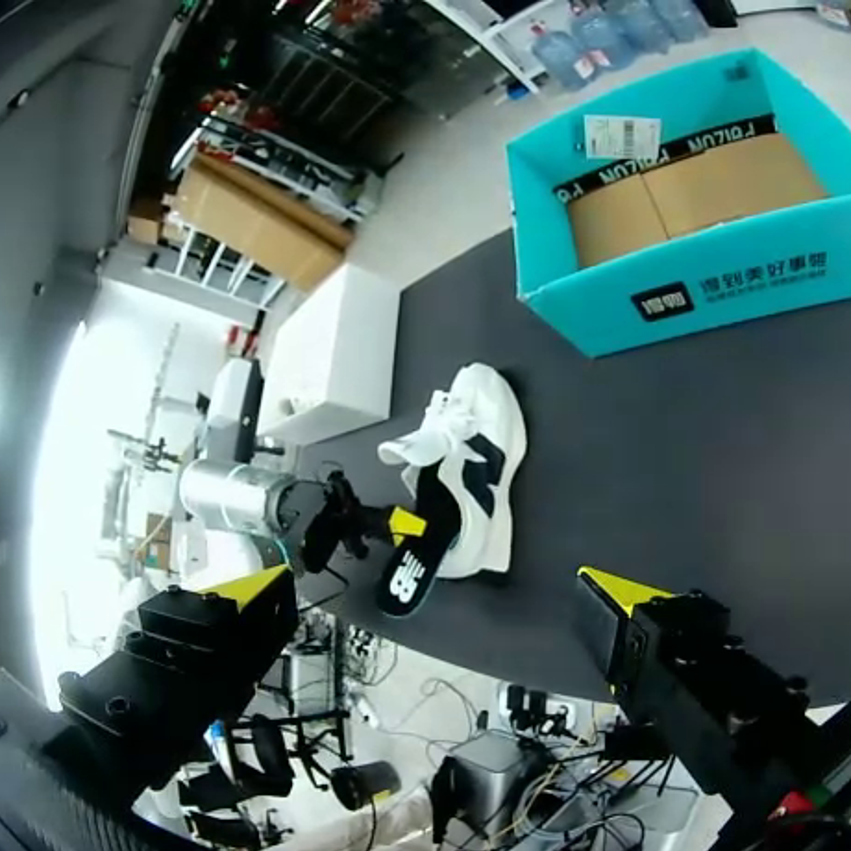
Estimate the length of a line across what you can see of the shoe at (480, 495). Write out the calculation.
Real size: about 22.6 cm
Edge pixels: (433, 397), (509, 553)
Size in the image = sqrt((509 - 433)^2 + (553 - 397)^2) = 174 px
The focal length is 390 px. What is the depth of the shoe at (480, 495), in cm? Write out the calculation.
Distance = focal length * real size / size in the image = 390 * 22.6 / 174 = 50.7 cm
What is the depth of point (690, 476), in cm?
33.9
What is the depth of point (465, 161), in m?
2.221
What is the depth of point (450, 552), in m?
0.441
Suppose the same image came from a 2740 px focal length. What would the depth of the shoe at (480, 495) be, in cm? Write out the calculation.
Distance = focal length * real size / size in the image = 2740 * 22.6 / 174 = 355.9 cm
